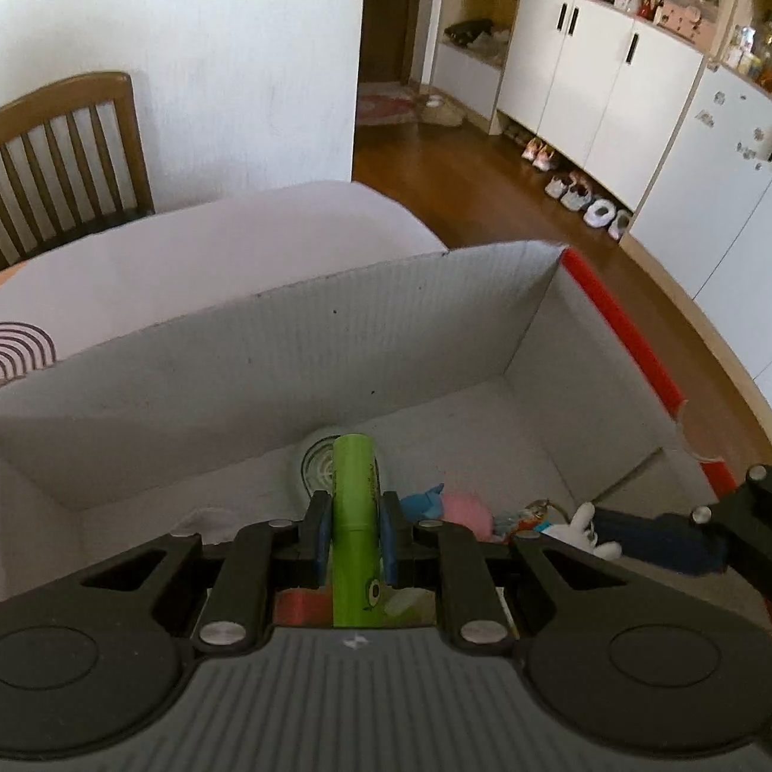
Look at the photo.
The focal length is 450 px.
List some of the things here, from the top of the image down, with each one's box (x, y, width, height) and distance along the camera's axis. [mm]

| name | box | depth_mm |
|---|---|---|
| white cabinet | [538, 0, 96, 167] | 1624 |
| white cabinet | [498, 0, 74, 132] | 1540 |
| white cabinet | [584, 23, 119, 187] | 1120 |
| white cabinet | [431, 42, 70, 77] | 1988 |
| shoe | [533, 145, 24, 27] | 1850 |
| shoe | [545, 175, 25, 25] | 1737 |
| shoe | [561, 182, 32, 29] | 1683 |
| shoe | [584, 198, 32, 31] | 1636 |
| shoe | [608, 209, 24, 32] | 1573 |
| red object | [562, 248, 176, 251] | 130 |
| red object | [273, 589, 60, 39] | 179 |

